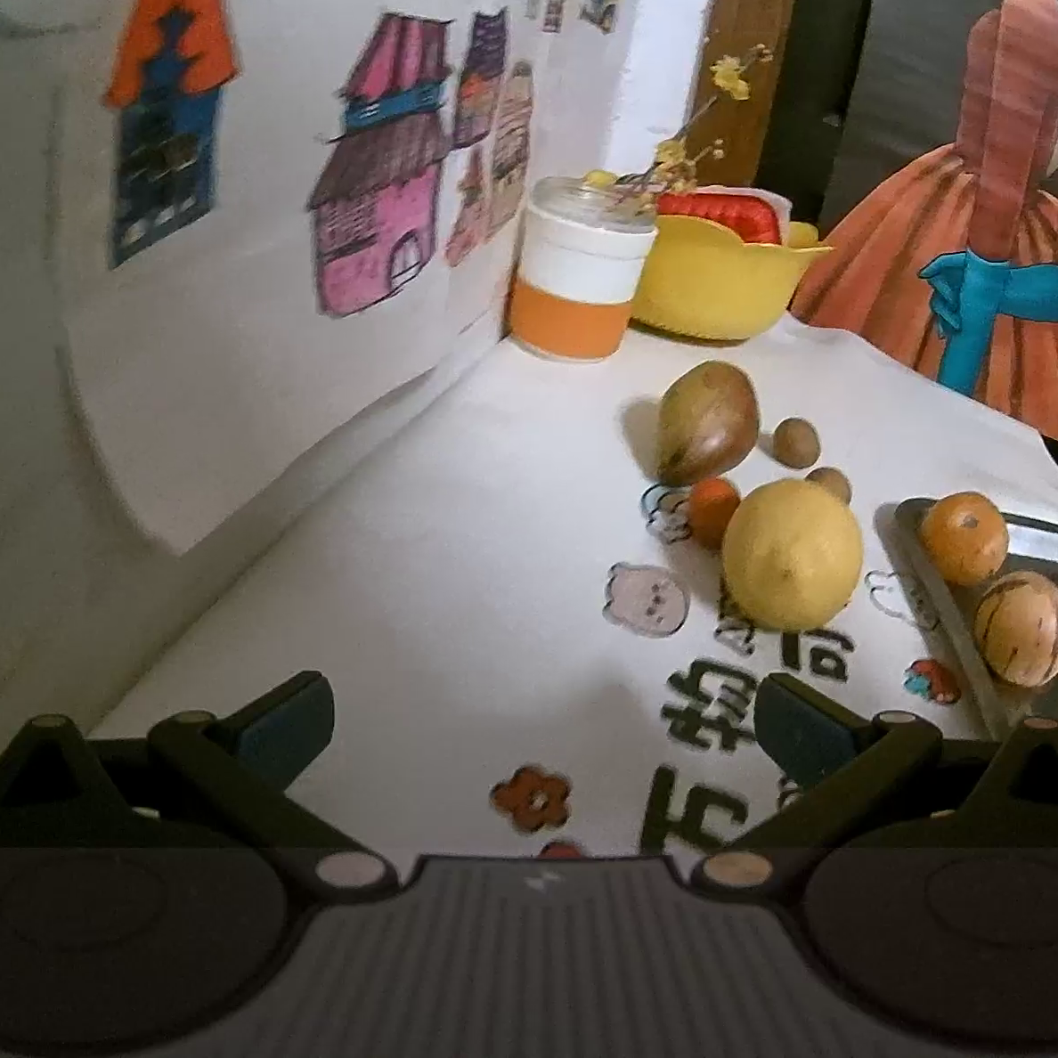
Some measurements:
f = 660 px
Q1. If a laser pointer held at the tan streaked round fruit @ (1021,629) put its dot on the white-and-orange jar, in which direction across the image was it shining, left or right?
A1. Left.

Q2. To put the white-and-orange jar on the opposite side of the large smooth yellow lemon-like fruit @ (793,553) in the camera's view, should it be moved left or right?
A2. Right.

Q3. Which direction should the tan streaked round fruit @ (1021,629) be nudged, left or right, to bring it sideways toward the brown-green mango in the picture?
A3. Left.

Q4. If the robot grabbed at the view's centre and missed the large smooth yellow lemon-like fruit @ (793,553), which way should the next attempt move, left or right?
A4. Right.

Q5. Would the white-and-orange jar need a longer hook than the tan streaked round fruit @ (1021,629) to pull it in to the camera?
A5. Yes.

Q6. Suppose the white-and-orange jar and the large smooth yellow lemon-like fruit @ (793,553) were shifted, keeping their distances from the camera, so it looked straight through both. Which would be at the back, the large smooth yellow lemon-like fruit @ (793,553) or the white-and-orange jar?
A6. The white-and-orange jar.

